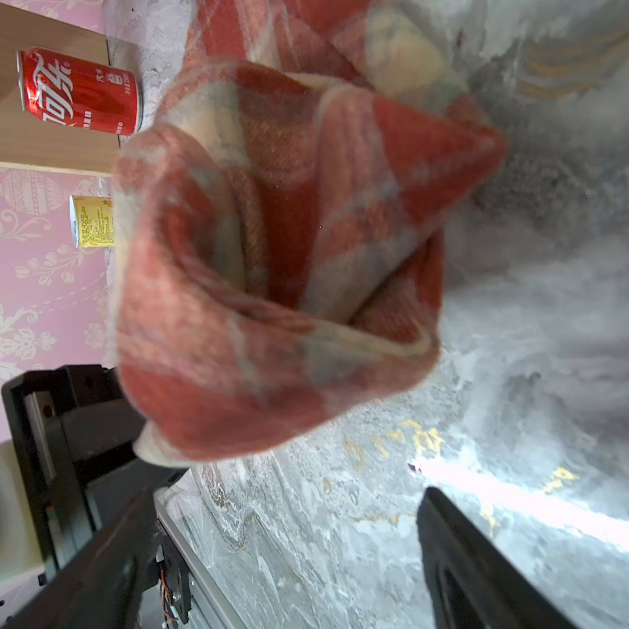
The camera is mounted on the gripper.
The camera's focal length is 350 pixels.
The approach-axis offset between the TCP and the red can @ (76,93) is 0.360 metres.
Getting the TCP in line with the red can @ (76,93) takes 0.217 metres to the left and 0.112 metres up.
